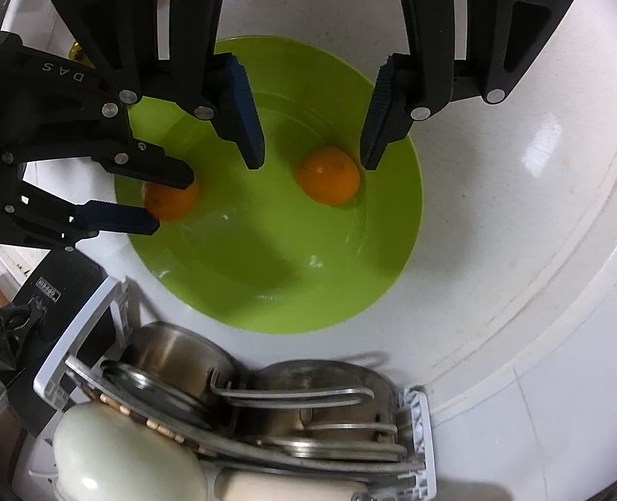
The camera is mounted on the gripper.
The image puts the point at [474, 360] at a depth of 25.2 cm.
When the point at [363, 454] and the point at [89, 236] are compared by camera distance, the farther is the point at [363, 454].
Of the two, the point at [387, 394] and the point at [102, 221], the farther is the point at [387, 394].
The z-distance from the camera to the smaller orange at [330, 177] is 13.2 cm.
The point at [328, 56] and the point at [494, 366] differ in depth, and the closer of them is the point at [328, 56].
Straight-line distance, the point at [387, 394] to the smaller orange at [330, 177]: 25.9 cm.
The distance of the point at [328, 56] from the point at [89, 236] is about 17.4 cm.
